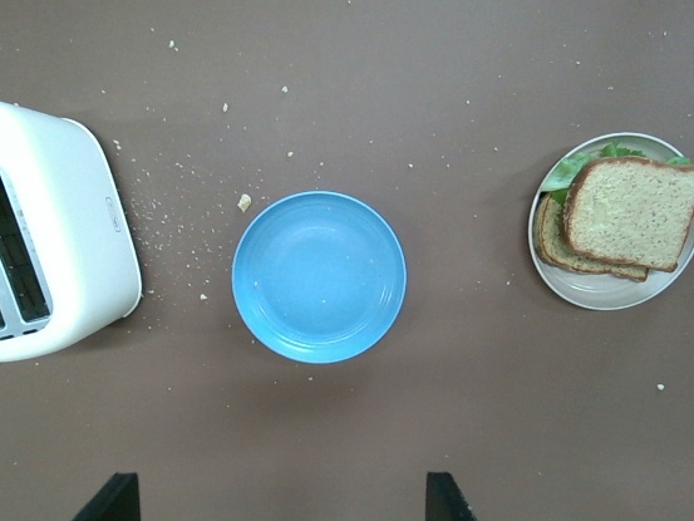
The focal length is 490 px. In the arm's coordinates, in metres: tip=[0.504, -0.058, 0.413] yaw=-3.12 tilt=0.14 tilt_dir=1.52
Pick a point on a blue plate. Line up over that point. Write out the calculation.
Blue plate: pixel (318, 261)
Where the gripper would land: (309, 271)
Offset right in the picture ≈ 0.010 m
Offset up in the picture ≈ 0.012 m
Picture right, in the arm's axes = (cos(yaw), sin(yaw)) = (cos(-3.12), sin(-3.12)) = (-1.000, -0.022)
Picture up, in the arm's axes = (-sin(yaw), cos(yaw)) = (0.022, -1.000)
Move = offset right × picture right + offset up × picture up = 0.010 × (-1.000, -0.022) + 0.012 × (0.022, -1.000) = (-0.010, -0.012) m
New position = tip + move = (0.504, -0.058) + (-0.010, -0.012) = (0.494, -0.070) m
Distance to move = √((-0.010)² + (-0.012)²) = 0.016 m
Lined up already (within 0.02 m)? 0.016 < 0.02, so yes
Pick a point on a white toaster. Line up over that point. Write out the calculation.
White toaster: pixel (23, 249)
Where the gripper would land: (309, 271)
Offset right in the picture ≈ -0.251 m
Offset up in the picture ≈ 0.049 m
Picture right, in the arm's axes = (cos(yaw), sin(yaw)) = (cos(-3.12), sin(-3.12)) = (-1.000, -0.022)
Picture up, in the arm's axes = (-sin(yaw), cos(yaw)) = (0.022, -1.000)
Move = offset right × picture right + offset up × picture up = -0.251 × (-1.000, -0.022) + 0.049 × (0.022, -1.000) = (0.252, -0.043) m
New position = tip + move = (0.504, -0.058) + (0.252, -0.043) = (0.756, -0.101) m
Distance to move = √(0.252² + (-0.043)²) = 0.256 m
Lined up already (within 0.02 m)? 0.256 ≥ 0.02, so no
